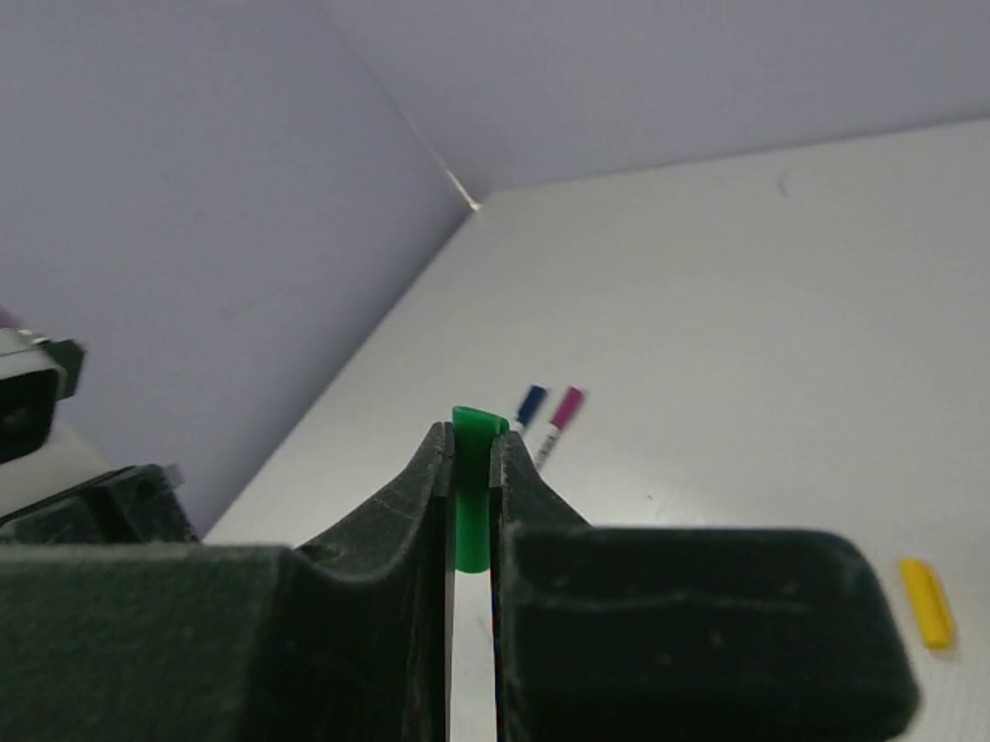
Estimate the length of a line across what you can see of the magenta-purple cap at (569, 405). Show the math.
Real size ~ 3.8 cm
Opposite edges: (557, 427), (578, 390)
Size in pixels = sqrt((578 - 557)**2 + (427 - 390)**2) = 43 px
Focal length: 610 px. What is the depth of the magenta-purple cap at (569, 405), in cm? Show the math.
Distance = focal length * real size / size in pixels = 610 * 3.8 / 43 = 53.9 cm
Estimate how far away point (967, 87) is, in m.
0.471
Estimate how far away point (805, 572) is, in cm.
3.4
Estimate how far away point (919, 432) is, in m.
0.350
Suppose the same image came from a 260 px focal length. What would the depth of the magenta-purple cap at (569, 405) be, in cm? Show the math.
Distance = focal length * real size / size in pixels = 260 * 3.8 / 43 = 23.0 cm
